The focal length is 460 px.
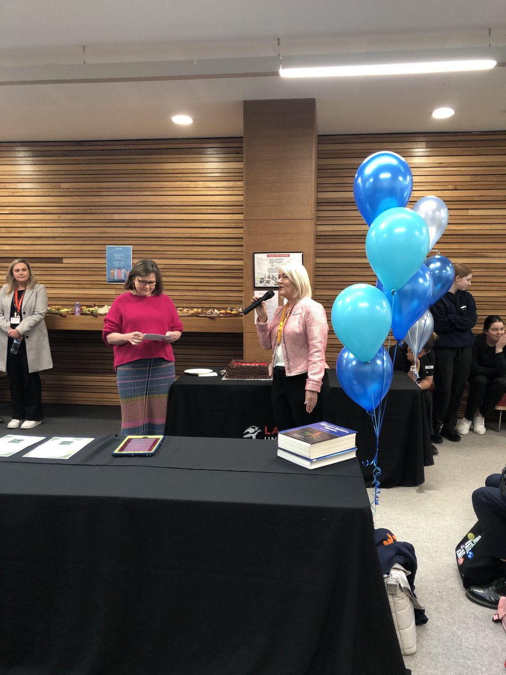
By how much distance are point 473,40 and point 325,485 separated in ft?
11.5

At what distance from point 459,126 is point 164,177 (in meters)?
3.44

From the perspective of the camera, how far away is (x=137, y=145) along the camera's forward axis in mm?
5660

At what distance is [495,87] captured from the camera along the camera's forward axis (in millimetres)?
4105

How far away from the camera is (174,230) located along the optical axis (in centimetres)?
577

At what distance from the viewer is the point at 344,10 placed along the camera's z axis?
305 cm

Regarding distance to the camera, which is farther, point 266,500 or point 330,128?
point 330,128

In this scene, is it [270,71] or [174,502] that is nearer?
[174,502]

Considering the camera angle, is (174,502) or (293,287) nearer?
(174,502)

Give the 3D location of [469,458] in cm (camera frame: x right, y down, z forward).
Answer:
(198, 111, 424)

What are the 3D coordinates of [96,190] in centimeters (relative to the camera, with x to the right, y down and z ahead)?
(-195, -184, 580)

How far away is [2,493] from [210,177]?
474 centimetres

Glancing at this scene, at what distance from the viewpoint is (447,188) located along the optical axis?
17.7ft

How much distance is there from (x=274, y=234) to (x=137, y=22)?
2.05m

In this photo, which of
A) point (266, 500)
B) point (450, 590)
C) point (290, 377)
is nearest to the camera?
point (266, 500)

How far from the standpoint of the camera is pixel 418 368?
4.02 metres

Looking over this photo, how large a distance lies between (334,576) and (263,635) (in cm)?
34

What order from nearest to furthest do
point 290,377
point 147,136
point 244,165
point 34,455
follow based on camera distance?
point 34,455 → point 290,377 → point 244,165 → point 147,136

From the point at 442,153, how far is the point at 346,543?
200 inches

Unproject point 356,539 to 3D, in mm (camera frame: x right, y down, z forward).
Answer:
(346, 674, 1546)

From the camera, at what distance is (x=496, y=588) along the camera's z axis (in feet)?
7.63

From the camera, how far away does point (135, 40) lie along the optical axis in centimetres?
345

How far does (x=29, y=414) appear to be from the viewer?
5.21 meters
